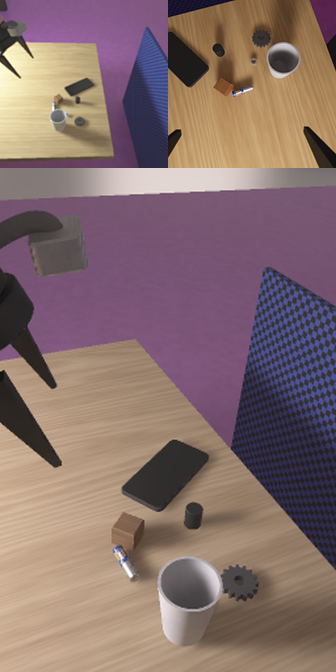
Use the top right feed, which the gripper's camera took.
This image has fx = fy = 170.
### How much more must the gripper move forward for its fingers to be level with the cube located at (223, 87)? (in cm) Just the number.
23.7

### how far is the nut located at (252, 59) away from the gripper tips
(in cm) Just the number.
29.1

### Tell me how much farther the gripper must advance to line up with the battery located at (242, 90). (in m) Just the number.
0.248

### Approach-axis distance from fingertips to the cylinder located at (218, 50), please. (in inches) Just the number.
11.0

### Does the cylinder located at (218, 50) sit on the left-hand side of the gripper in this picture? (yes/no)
Yes

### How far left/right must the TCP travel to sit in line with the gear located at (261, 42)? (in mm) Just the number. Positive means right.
30

